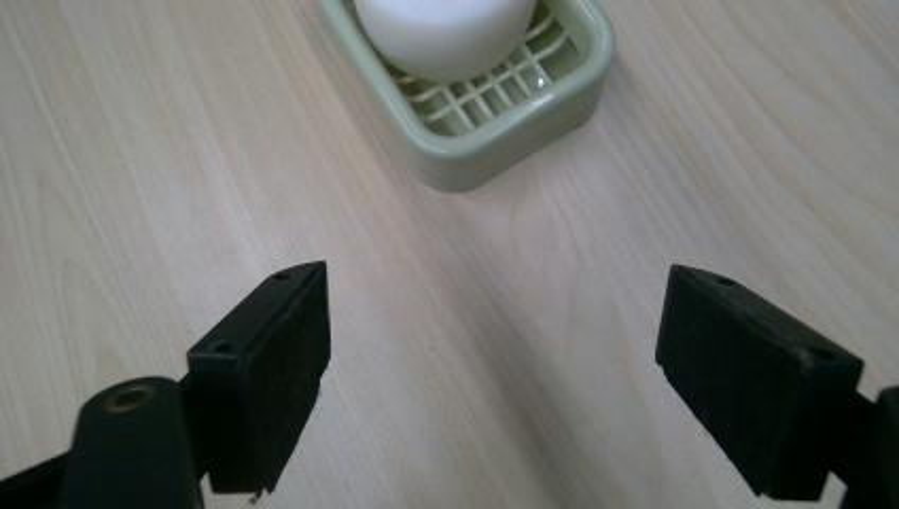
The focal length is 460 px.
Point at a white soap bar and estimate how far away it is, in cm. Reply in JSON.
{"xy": [444, 39], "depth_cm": 14.8}
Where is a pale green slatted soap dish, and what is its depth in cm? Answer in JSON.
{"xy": [529, 100], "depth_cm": 16.0}
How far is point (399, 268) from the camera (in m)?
0.186
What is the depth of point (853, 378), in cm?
6.1
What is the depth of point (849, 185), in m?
0.178
